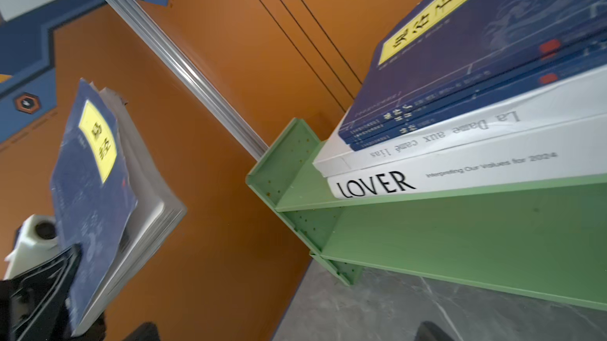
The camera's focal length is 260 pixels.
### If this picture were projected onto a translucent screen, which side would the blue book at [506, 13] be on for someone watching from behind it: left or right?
left

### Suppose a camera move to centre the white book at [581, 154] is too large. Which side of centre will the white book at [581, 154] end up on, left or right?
left

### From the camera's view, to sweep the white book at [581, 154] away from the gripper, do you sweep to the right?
yes

